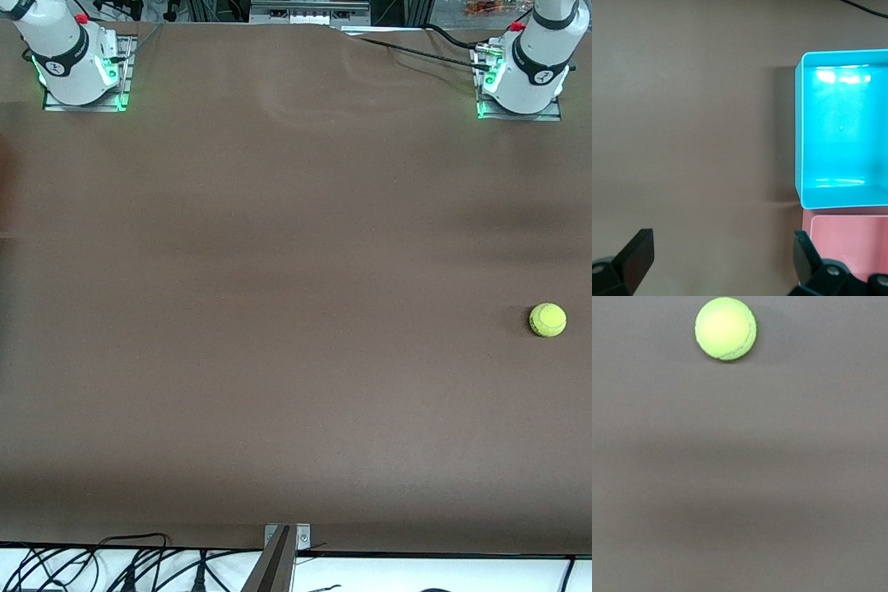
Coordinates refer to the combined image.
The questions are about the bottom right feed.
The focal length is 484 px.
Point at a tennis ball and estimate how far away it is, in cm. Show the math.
Location: (725, 328)
Endpoints: (725, 297), (725, 361)
Apparent size = 361 - 297 = 64 px
Real size ≈ 6.7 cm
Depth = focal length × real size / apparent size = 484 × 6.7 / 64 = 50.7 cm
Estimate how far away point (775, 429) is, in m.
0.575
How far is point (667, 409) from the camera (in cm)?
57.5
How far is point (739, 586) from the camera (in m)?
0.615
